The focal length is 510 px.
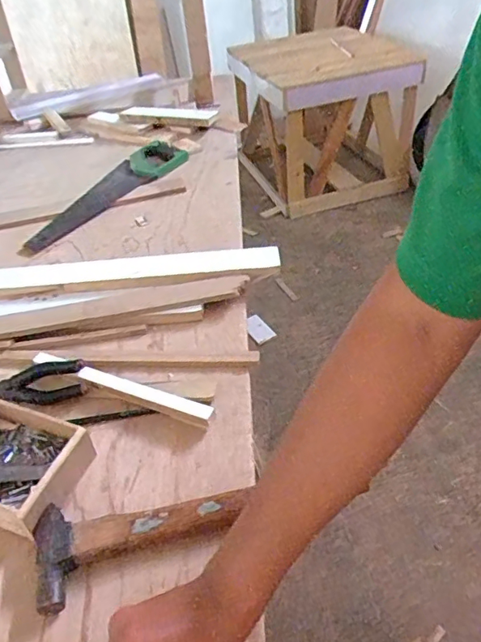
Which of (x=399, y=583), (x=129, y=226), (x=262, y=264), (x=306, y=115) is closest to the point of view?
(x=262, y=264)

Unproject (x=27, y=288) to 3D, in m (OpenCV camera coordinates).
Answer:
(-0.312, -0.047, 0.755)

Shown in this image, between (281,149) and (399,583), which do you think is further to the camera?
(281,149)

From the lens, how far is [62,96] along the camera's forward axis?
143.9cm

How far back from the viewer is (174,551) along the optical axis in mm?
461

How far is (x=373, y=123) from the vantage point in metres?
2.328

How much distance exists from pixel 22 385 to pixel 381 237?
1783mm

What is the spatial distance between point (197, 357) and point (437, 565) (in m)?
0.874

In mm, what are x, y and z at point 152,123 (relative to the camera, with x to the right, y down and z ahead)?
(-209, -470, 1226)

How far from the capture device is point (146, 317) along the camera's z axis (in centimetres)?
70.5

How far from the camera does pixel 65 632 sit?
1.398 feet

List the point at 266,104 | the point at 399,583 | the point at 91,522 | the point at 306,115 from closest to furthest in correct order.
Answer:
the point at 91,522 → the point at 399,583 → the point at 306,115 → the point at 266,104

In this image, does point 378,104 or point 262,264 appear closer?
point 262,264

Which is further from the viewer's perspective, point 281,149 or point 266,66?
point 281,149

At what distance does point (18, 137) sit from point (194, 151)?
1.631 ft

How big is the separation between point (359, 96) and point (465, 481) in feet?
5.500

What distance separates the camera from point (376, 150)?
93.79 inches

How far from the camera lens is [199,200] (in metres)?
0.974

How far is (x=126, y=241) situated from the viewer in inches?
35.42

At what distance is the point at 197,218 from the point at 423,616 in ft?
3.095

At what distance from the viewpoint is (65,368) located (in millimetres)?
620

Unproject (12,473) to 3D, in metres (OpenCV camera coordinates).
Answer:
(-0.225, 0.151, 0.508)

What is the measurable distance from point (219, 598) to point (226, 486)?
0.552ft
